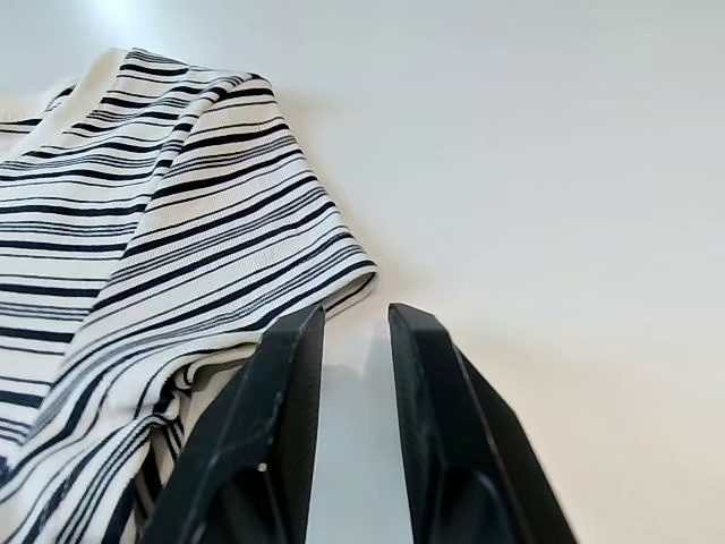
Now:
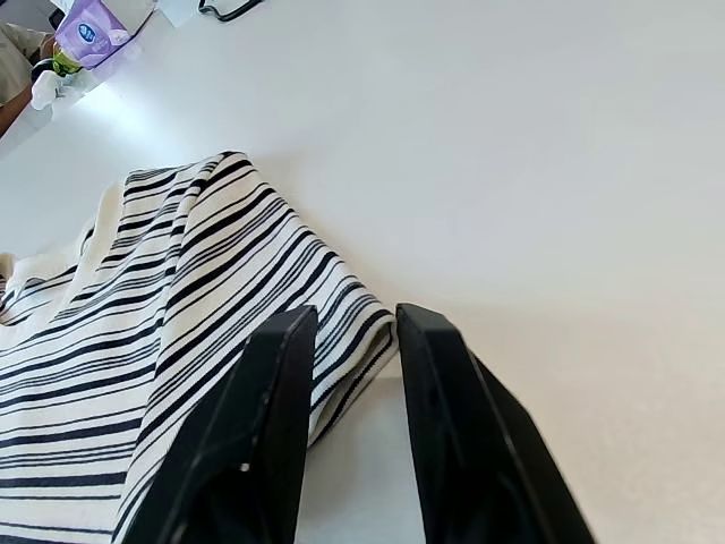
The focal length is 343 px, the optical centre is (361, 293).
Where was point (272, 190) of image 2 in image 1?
[286, 127]
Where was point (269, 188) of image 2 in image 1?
[283, 124]
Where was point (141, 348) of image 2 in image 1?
[106, 225]
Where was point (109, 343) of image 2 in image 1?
[67, 210]
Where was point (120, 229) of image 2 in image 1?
[104, 101]
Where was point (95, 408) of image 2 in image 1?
[39, 269]
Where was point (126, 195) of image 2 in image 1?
[122, 69]
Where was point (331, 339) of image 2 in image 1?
[313, 271]
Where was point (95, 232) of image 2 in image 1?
[74, 94]
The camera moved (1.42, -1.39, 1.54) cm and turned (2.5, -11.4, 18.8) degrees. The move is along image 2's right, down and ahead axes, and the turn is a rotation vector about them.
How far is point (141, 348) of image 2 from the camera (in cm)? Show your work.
Match in image 1: (106, 225)
Lens distortion: small
Without the rotation = (106, 225) rotated by (-2.5, 11.4, -18.8) degrees = (194, 312)
Shift in x = 194 - 141 = 53 px
Pixels from centre = 194 - 361 = -167 px
Depth = (focal length × move right - pixels from centre × move ahead) / shift = (343 × 1.42 - (-167) × 1.54) / 53 = (487.06 - (-257.18)) / 53 = 744.24 / 53 = 14.0 cm
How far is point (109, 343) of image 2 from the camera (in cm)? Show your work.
Match in image 1: (67, 210)
Lens distortion: small
Without the rotation = (67, 210) rotated by (-2.5, 11.4, -18.8) degrees = (162, 311)
Shift in x = 162 - 109 = 53 px
Pixels from centre = 162 - 361 = -199 px
Depth = (focal length × move right - pixels from centre × move ahead) / shift = (343 × 1.42 - (-199) × 1.54) / 53 = (487.06 - (-306.46)) / 53 = 793.52 / 53 = 15.0 cm
